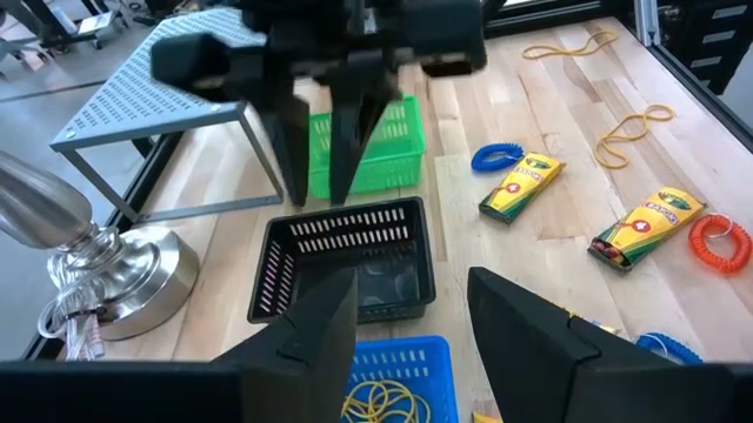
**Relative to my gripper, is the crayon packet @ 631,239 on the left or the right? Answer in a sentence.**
The crayon packet @ 631,239 lies to the gripper's right.

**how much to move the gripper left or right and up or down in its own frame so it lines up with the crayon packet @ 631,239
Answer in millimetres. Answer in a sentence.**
In the gripper's own frame, pointing the fingers straight at the crayon packet @ 631,239 calls for a shift of 207 millimetres right and 76 millimetres down.

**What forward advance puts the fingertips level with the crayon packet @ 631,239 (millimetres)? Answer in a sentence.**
Projected onto the approach axis, the distance from the fingertips to the crayon packet @ 631,239 comes to 205 millimetres.

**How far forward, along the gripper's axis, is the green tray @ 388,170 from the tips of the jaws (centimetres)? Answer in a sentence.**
Along where the gripper points, the separation between its tips and the green tray @ 388,170 is 31.7 centimetres.

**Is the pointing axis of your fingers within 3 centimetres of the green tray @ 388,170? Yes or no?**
No

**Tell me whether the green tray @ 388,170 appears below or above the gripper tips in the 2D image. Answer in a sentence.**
The green tray @ 388,170 appears above the gripper tips in the 2D image.

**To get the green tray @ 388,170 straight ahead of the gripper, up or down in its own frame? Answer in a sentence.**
In the gripper's own frame, the vertical direction toward the green tray @ 388,170 is down.

